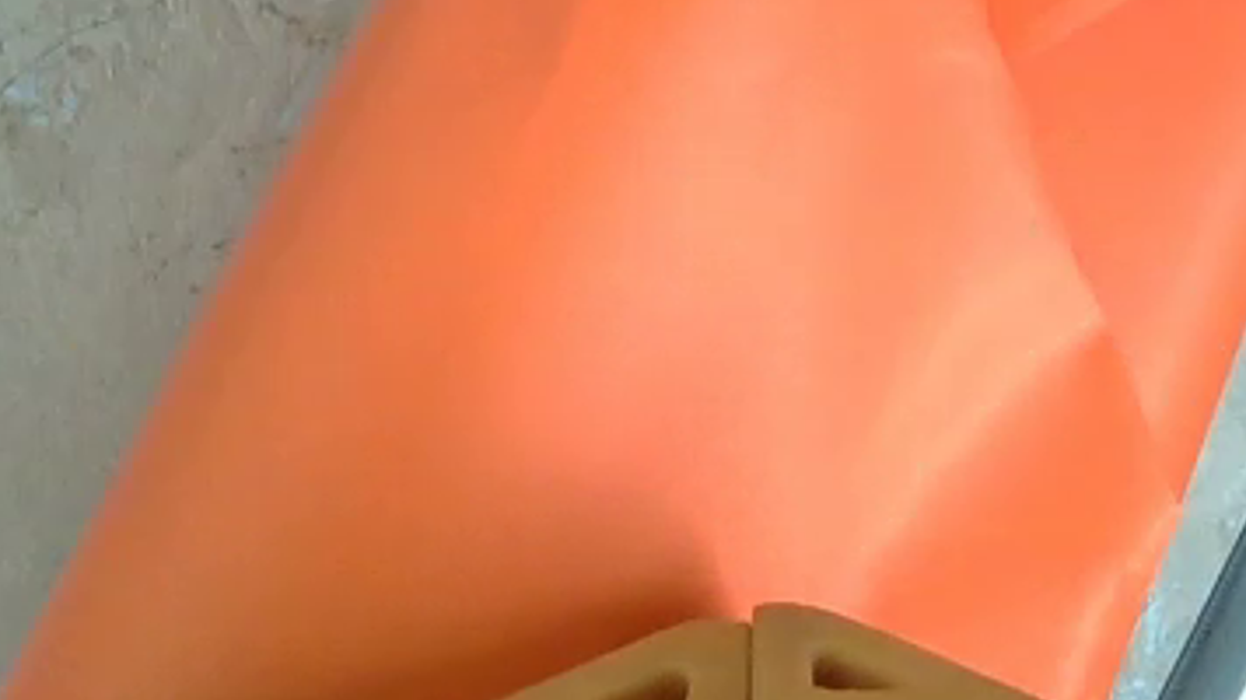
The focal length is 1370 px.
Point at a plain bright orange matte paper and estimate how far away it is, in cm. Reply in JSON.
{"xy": [754, 232], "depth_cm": 9.2}
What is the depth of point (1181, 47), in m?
0.104
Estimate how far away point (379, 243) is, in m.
0.085
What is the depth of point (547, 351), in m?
0.087
